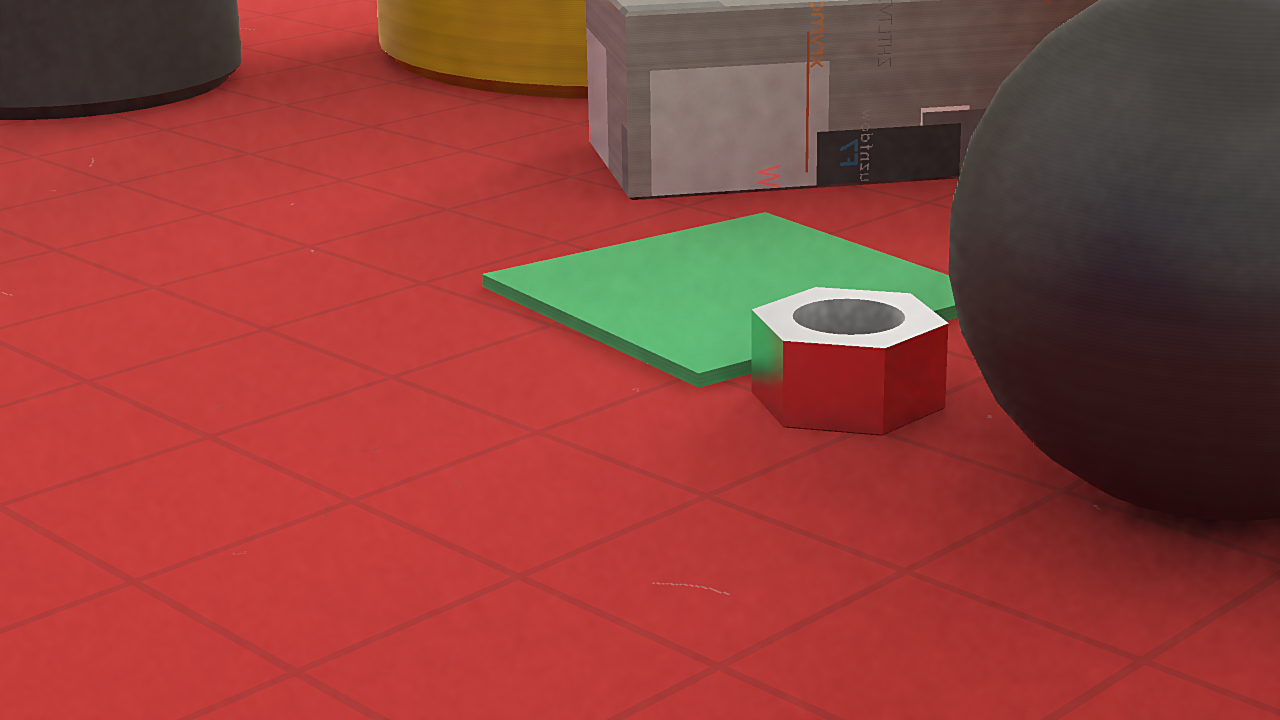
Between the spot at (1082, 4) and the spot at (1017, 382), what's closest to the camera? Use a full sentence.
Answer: In the comparison between the spot at (1082, 4) and the spot at (1017, 382), the closer to the camera is the spot at (1017, 382).
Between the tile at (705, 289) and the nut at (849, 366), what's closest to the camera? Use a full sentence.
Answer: In the comparison between the tile at (705, 289) and the nut at (849, 366), the closer to the camera is the nut.
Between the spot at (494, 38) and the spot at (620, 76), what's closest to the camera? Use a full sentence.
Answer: In the comparison between the spot at (494, 38) and the spot at (620, 76), the closer to the camera is the spot at (620, 76).
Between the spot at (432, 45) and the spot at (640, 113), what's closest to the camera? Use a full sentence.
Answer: In the comparison between the spot at (432, 45) and the spot at (640, 113), the closer to the camera is the spot at (640, 113).
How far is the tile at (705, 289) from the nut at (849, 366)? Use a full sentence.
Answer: The estimated distance from the nut at (849, 366) to the tile at (705, 289) is 6.5 cm.
